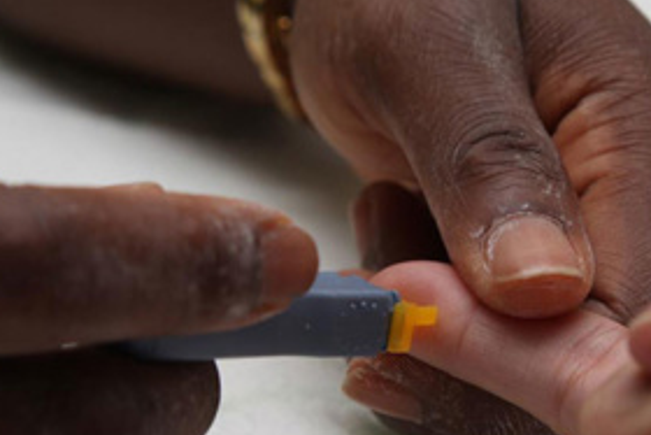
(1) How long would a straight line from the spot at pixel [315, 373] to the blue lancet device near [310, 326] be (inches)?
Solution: about 3 inches
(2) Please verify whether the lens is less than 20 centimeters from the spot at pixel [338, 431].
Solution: no
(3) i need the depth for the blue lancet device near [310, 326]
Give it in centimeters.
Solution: about 29 centimeters
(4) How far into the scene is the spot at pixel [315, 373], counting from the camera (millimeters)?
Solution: about 364 millimeters
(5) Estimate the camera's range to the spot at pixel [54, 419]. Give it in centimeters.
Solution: about 26 centimeters
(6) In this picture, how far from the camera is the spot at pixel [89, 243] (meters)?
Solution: about 0.25 meters
